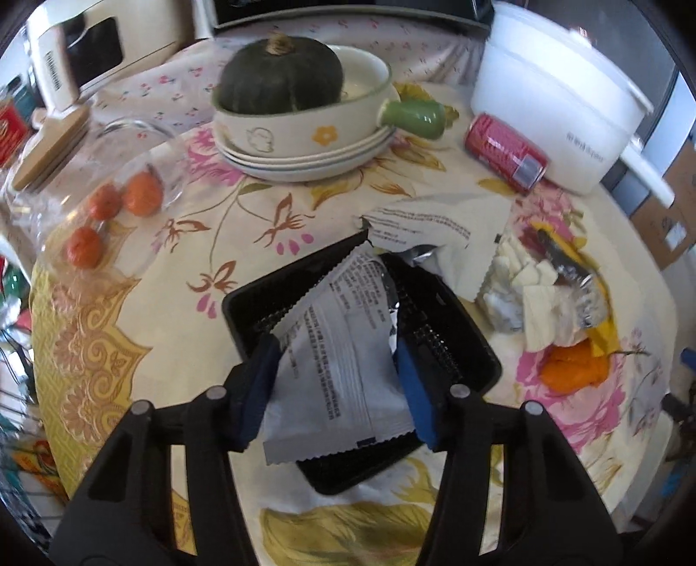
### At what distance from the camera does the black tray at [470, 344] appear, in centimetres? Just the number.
12.9

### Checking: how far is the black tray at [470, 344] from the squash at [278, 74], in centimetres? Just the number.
20.4

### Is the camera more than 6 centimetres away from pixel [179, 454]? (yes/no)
Yes.

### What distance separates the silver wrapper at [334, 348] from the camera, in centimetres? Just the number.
10.8

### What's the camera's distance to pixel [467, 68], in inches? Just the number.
12.1

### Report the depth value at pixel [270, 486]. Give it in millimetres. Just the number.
114

